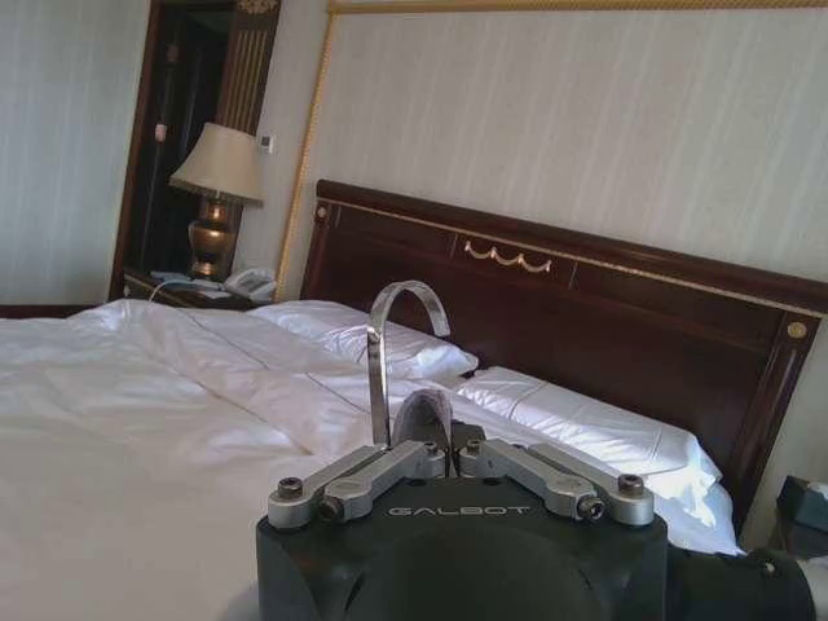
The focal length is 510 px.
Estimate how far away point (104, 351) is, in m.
1.299
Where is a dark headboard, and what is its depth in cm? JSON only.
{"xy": [694, 343], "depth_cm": 159.0}
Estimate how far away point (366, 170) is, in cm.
231.1
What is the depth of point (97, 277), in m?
3.396
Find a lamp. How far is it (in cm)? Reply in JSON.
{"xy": [220, 171], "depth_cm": 234.9}
